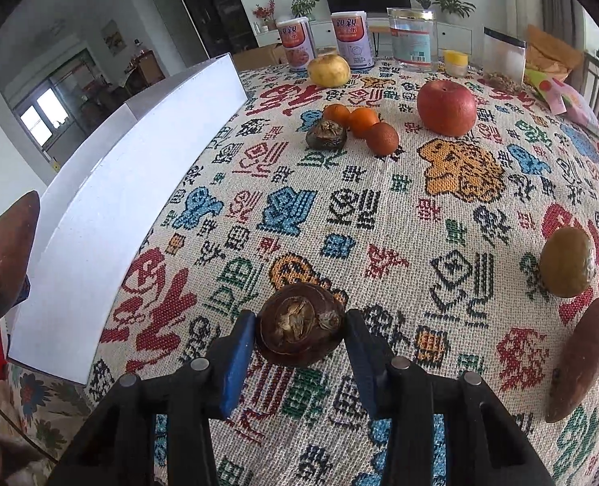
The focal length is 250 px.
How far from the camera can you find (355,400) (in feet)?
0.38

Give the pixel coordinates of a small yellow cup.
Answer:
(456, 61)

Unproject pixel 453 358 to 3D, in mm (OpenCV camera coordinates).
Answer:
(88, 64, 112)

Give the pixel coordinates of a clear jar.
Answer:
(412, 40)

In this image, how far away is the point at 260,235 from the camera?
0.643 feet

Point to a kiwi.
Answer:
(567,261)

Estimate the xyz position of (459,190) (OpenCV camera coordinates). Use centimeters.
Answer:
(13.3, -4.5, 17.5)

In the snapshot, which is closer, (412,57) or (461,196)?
(461,196)

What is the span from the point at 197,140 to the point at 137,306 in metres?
0.22

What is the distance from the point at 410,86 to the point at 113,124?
22.61 inches

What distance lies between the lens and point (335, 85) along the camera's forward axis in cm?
32.6

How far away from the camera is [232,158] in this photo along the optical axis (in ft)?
0.90

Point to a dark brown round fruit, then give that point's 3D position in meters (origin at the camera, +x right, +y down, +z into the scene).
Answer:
[301,328], at (0.001, 0.037, 0.103)

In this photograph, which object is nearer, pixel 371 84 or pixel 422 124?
pixel 422 124

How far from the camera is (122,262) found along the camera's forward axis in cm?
20.9

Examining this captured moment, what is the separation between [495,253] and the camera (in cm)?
13.7

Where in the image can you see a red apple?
(447, 107)

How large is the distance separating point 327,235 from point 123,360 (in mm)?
205

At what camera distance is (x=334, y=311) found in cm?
10.8

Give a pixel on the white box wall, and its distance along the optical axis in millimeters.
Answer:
(132,217), 218 millimeters

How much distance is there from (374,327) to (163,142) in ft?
0.92

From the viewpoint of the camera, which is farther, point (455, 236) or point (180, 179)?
point (180, 179)

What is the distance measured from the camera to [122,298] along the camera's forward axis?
199 mm
